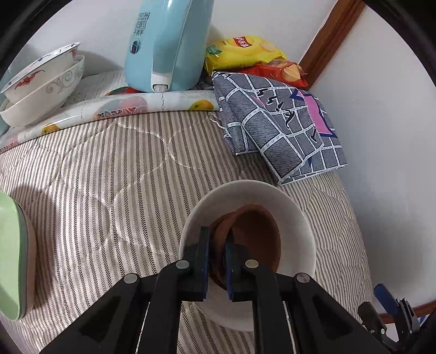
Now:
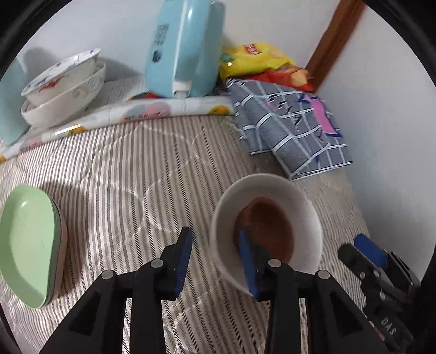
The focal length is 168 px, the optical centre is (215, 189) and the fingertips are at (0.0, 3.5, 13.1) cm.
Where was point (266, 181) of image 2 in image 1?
[251, 186]
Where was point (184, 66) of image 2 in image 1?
[162, 57]
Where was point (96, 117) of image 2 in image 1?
[69, 114]
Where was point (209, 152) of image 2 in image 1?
[188, 152]
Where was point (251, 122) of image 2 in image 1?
[237, 119]
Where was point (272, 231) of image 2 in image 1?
[259, 240]
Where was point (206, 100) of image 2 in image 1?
[187, 94]
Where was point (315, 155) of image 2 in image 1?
[308, 156]
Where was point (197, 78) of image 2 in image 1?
[178, 71]
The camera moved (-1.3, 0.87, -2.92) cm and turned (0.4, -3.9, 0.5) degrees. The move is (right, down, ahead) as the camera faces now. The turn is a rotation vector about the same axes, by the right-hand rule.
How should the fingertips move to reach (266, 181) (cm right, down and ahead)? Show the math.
Match in image 1: (251, 186)
Lens distortion: small
Corrected for the turn = (251, 186) rotated by (-0.4, 3.9, -0.5) degrees = (263, 187)
Shift in y = 187 - 181 = 6 px, too small to triangulate
Depth ~ 16.8 cm
Right of the camera ~ 5.3 cm
Down from the camera ~ -0.8 cm
From the fingertips = (right, down, depth) - fingertips = (5.3, -0.8, 16.8) - (0.0, 3.5, 13.1) = (5.3, -4.3, 3.7) cm
Between the fingers? no
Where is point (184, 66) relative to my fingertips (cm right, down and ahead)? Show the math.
Match in image 1: (162, 57)
Lens distortion: too large to triangulate
Depth ~ 18.0 cm
Right of the camera ~ -4.2 cm
Down from the camera ~ -16.7 cm
From the fingertips = (right, down, depth) - fingertips = (-4.2, -16.7, 18.0) - (0.0, 3.5, 13.1) = (-4.2, -20.2, 4.9) cm
Between the fingers? no
